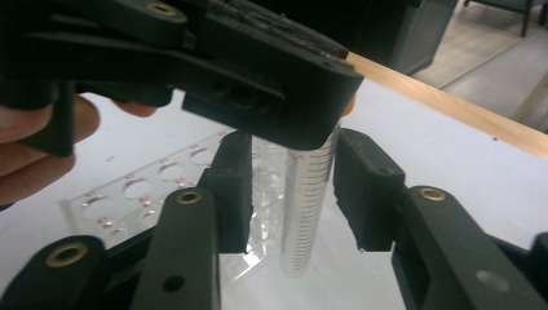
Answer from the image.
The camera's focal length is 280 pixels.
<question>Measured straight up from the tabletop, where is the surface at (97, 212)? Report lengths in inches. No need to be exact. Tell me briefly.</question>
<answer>Its height is 3 in.</answer>
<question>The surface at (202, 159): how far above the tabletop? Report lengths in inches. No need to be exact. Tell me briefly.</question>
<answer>Its height is 3 in.</answer>
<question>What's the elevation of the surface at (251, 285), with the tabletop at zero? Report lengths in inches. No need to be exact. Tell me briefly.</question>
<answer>It's 0 in up.</answer>
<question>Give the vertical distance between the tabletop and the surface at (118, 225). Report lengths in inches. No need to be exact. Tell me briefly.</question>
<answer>It's 3 in up.</answer>
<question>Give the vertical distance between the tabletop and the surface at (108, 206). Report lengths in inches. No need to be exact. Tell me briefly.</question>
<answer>It's 3 in up.</answer>
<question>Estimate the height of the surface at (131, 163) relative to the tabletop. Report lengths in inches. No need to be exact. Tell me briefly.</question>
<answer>It's 0 in up.</answer>
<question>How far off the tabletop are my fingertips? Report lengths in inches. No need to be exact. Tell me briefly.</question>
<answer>I'd estimate 5 in.</answer>
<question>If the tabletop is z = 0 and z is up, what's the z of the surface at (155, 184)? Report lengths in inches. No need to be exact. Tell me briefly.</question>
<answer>Its height is 3 in.</answer>
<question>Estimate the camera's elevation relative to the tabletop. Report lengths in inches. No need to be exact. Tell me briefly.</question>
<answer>The camera is at 8 in.</answer>
